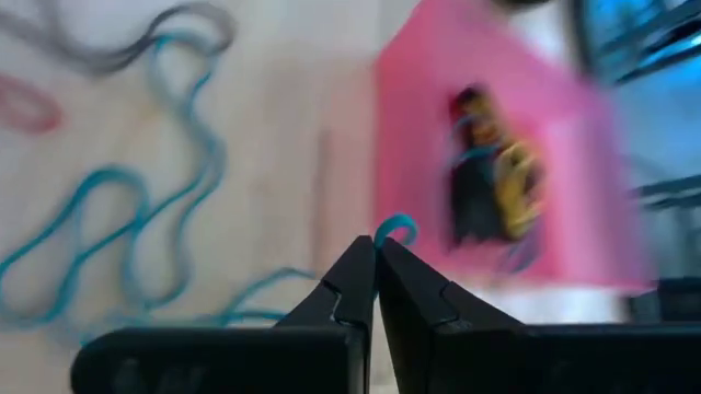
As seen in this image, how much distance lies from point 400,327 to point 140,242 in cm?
13.4

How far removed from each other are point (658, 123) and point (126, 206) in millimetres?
3883

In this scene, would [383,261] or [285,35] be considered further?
[285,35]

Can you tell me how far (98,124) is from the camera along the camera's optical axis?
6.41 inches

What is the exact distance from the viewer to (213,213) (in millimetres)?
183

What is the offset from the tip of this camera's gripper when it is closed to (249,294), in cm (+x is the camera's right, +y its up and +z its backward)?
(-6.2, -3.3, -7.5)

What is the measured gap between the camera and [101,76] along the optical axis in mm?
168

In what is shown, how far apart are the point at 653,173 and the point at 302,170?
3472 mm

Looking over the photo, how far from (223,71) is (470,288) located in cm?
22.7

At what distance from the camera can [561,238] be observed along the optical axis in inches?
14.11

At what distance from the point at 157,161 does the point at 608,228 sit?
0.371 meters

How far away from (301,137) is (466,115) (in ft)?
0.477

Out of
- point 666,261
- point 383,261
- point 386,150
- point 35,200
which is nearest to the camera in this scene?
point 383,261

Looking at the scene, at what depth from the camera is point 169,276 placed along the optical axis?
16.5 centimetres

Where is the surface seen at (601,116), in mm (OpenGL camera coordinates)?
(249, 78, -349)

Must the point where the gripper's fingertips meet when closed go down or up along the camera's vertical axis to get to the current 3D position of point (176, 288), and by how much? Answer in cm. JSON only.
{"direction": "down", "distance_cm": 2.5}

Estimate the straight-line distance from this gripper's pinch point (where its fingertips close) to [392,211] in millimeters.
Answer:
113

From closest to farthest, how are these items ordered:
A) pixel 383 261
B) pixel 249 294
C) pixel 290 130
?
pixel 383 261, pixel 249 294, pixel 290 130

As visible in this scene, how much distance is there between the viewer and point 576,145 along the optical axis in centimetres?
36.5

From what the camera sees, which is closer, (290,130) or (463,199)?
(290,130)

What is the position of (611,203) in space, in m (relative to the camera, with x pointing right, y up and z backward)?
(0.245, -0.007, -0.330)

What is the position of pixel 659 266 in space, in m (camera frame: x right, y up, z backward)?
(2.181, -0.500, -2.481)

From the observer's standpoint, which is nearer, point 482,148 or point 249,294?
point 249,294

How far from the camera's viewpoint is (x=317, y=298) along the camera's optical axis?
0.223 ft

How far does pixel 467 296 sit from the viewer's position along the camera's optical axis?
70mm

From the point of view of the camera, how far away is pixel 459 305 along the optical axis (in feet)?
0.216

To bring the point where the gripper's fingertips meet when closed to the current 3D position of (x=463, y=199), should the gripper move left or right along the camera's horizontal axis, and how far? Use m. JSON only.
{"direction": "right", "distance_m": 0.071}
